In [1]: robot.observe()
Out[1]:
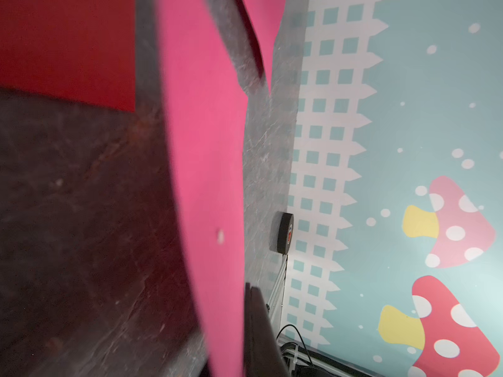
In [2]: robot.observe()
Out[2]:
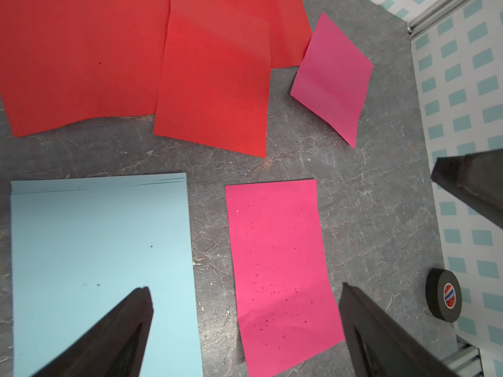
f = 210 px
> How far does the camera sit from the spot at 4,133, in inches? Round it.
Approx. 7 inches
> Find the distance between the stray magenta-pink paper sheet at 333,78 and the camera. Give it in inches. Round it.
Approx. 15 inches
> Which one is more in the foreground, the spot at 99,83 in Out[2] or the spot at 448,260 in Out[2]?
The spot at 99,83 in Out[2]
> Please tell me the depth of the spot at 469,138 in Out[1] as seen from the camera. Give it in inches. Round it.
Approx. 17 inches
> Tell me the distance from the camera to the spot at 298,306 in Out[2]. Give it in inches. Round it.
Approx. 11 inches
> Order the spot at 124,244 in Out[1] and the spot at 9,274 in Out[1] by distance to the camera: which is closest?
The spot at 9,274 in Out[1]
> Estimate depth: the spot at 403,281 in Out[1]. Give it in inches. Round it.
Approx. 21 inches
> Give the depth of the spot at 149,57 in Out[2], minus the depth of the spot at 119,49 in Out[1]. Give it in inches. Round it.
6 inches
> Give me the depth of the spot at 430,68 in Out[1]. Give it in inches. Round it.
Approx. 17 inches
